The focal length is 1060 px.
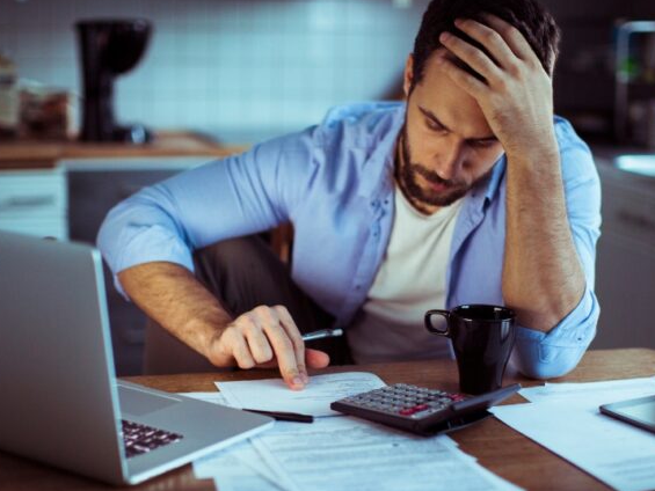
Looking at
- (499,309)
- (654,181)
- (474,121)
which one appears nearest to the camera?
(499,309)

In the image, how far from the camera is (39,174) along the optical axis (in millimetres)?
3255

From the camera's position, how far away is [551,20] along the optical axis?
1.69 m

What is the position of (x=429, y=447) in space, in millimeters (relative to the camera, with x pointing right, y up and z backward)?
(110, -218, -1135)

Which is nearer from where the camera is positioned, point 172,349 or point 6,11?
point 172,349

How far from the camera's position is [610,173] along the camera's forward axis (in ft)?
11.0

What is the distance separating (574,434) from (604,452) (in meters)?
0.06

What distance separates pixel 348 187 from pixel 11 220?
1.64 m

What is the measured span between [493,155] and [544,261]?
26 cm

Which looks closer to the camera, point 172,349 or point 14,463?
point 14,463

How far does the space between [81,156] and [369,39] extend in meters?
1.35

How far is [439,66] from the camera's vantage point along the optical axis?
1623 mm

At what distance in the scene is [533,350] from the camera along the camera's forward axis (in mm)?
1415

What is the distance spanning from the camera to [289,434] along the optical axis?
3.81ft

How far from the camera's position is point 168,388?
134cm

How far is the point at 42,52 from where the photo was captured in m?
3.88

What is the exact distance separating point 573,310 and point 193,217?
0.70 m

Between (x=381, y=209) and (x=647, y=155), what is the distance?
6.30 ft

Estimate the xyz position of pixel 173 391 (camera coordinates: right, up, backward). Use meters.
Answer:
(-0.19, -0.18, -1.32)

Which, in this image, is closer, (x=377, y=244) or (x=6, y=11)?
(x=377, y=244)

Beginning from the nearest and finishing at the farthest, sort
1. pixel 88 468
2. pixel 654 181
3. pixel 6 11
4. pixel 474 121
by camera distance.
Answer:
1. pixel 88 468
2. pixel 474 121
3. pixel 654 181
4. pixel 6 11

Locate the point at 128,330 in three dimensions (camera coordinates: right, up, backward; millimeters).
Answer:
(-650, -278, -3461)

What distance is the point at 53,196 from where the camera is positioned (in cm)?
327
